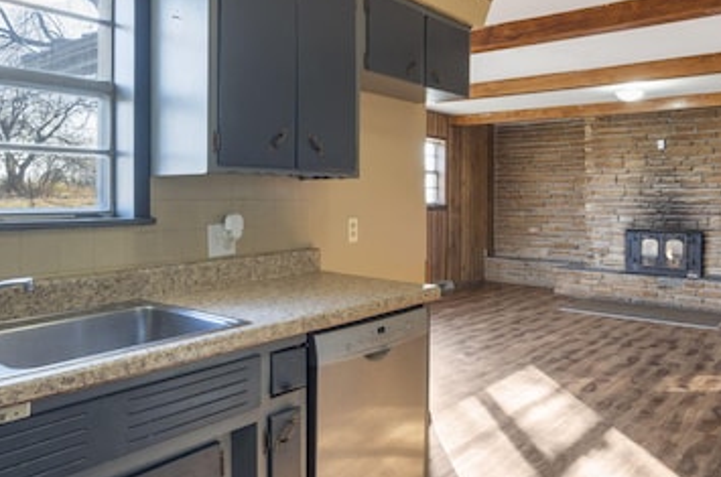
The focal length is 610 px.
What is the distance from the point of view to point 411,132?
3071 millimetres

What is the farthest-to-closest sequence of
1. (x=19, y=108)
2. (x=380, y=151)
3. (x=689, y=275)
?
(x=689, y=275) → (x=380, y=151) → (x=19, y=108)

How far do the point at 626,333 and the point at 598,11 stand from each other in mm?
3309

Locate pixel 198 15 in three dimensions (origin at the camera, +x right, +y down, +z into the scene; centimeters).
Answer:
(-52, -71, 187)

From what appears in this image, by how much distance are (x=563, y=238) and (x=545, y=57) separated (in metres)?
4.25

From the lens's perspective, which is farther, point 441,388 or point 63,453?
point 441,388

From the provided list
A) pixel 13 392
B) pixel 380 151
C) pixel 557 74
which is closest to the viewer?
pixel 13 392

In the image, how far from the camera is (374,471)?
2.05m

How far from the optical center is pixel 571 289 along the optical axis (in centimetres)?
803

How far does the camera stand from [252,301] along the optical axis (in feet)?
6.44

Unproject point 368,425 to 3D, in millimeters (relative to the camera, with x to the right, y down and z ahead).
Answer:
(23, 598, 1988)

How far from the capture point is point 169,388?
1.42 m

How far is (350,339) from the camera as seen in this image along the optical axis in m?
1.87

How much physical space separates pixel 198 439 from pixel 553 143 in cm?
830

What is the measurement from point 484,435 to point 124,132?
235 cm

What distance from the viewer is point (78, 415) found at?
1251mm

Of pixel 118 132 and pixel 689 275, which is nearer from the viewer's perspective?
pixel 118 132

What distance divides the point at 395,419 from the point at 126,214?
3.80ft

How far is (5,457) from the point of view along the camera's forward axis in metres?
1.14

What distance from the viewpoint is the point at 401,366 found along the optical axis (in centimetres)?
210

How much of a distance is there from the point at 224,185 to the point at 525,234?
7.51 metres

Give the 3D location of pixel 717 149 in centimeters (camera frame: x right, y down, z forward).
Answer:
(413, -105, 711)

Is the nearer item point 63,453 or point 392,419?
point 63,453
